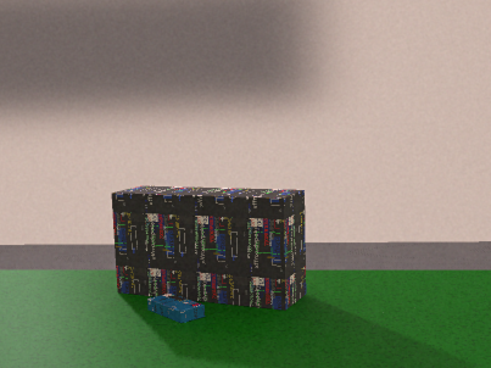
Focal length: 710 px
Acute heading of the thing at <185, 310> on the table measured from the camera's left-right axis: 50 degrees
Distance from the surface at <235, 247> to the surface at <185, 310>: 77 millimeters
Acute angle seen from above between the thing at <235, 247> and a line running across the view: 24 degrees
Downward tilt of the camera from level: 7 degrees
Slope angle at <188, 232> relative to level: 90 degrees
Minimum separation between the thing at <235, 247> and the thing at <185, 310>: 18 millimeters
